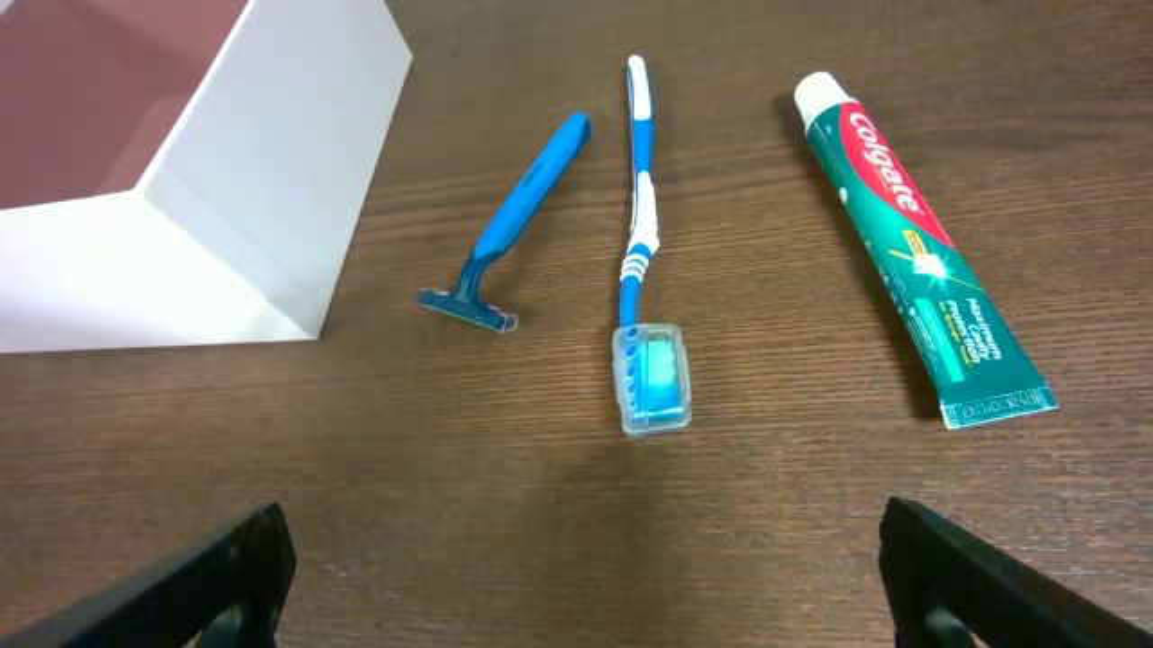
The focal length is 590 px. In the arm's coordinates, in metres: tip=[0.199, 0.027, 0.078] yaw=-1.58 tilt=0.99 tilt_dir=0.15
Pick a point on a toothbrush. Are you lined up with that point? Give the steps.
Toothbrush: at (642, 252)
Where the gripper would land, going straight down: (641, 598)
Gap right in the picture ≈ 0.007 m
Gap up in the picture ≈ 0.117 m
Picture right, in the arm's axes = (cos(yaw), sin(yaw)) = (cos(-1.58), sin(-1.58)) = (-0.009, -1.000)
Picture up, in the arm's axes = (-sin(yaw), cos(yaw)) = (1.000, -0.009)
Move = gap right × picture right + gap up × picture up = 0.007 × (-0.009, -1.000) + 0.117 × (1.000, -0.009) = (0.117, -0.008) m
New position = tip + move = (0.199, 0.027) + (0.117, -0.008) = (0.316, 0.019) m
Length of the move = √(0.117² + (-0.008)²) = 0.117 m
Lined up (within 0.02 m)? 0.117 ≥ 0.02, so no
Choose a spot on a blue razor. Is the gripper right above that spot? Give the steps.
Blue razor: at (514, 215)
Where the gripper would land, going straight down: (641, 598)
Gap right in the picture ≈ -0.042 m
Gap up in the picture ≈ 0.141 m
Picture right, in the arm's axes = (cos(yaw), sin(yaw)) = (cos(-1.58), sin(-1.58)) = (-0.009, -1.000)
Picture up, in the arm's axes = (-sin(yaw), cos(yaw)) = (1.000, -0.009)
Move = gap right × picture right + gap up × picture up = -0.042 × (-0.009, -1.000) + 0.141 × (1.000, -0.009) = (0.141, 0.041) m
New position = tip + move = (0.199, 0.027) + (0.141, 0.041) = (0.340, 0.068) m
Length of the move = √(0.141² + 0.041²) = 0.147 m
Lined up (within 0.02 m)? 0.147 ≥ 0.02, so no
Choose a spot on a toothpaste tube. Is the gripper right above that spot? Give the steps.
Toothpaste tube: at (917, 243)
Where the gripper would land, going straight down: (641, 598)
Gap right in the picture ≈ 0.096 m
Gap up in the picture ≈ 0.101 m
Picture right, in the arm's axes = (cos(yaw), sin(yaw)) = (cos(-1.58), sin(-1.58)) = (-0.009, -1.000)
Picture up, in the arm's axes = (-sin(yaw), cos(yaw)) = (1.000, -0.009)
Move = gap right × picture right + gap up × picture up = 0.096 × (-0.009, -1.000) + 0.101 × (1.000, -0.009) = (0.100, -0.097) m
New position = tip + move = (0.199, 0.027) + (0.100, -0.097) = (0.299, -0.070) m
Length of the move = √(0.100² + (-0.097)²) = 0.139 m
Lined up (within 0.02 m)? 0.139 ≥ 0.02, so no
